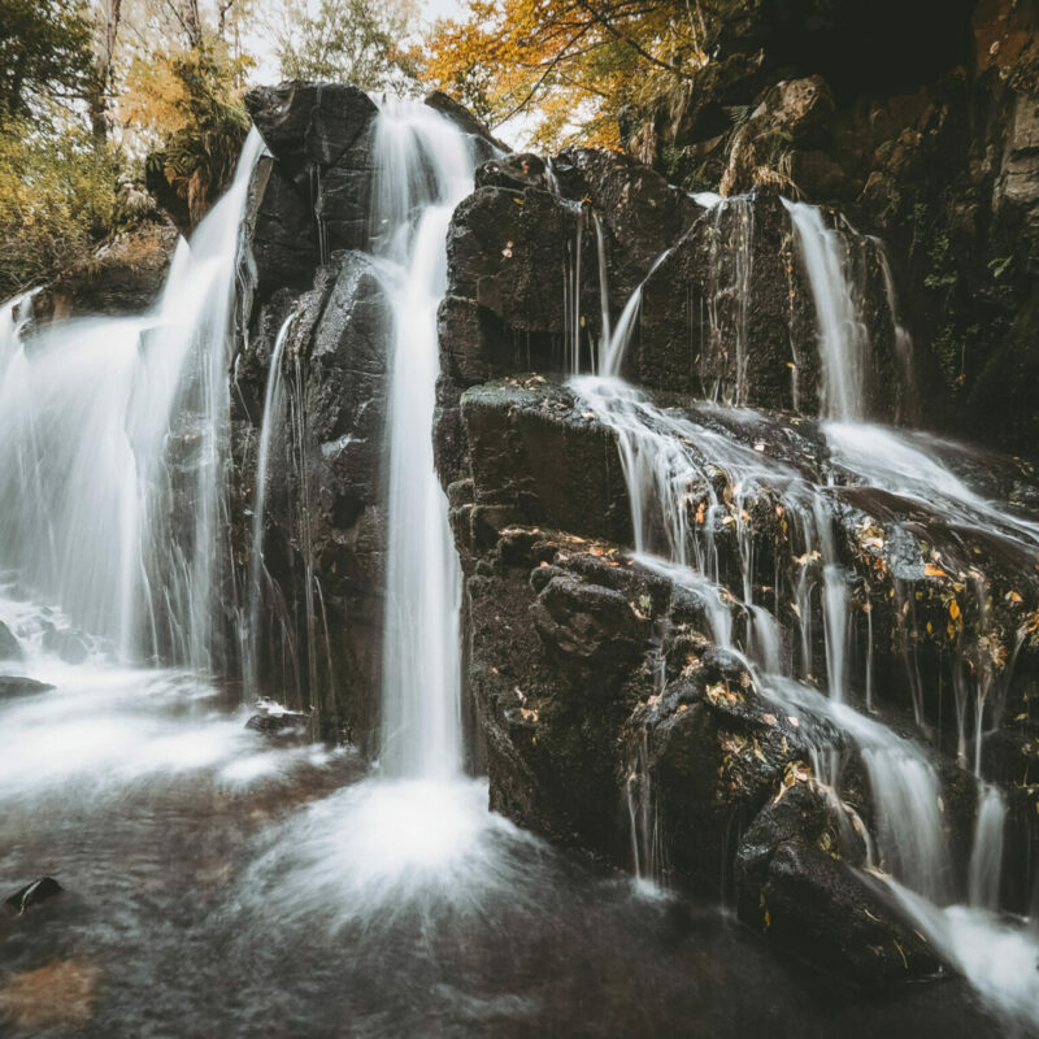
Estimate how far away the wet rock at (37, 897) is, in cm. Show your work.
Opposite edges: (5, 908), (59, 881)
Physical size ~ 37.1 cm
Size in pixels = sqrt((59 - 5)**2 + (908 - 881)**2) = 60 px
Focal length ~ 600 px
Depth = focal length * physical size / size in pixels = 600 * 37.1 / 60 = 371.0 cm
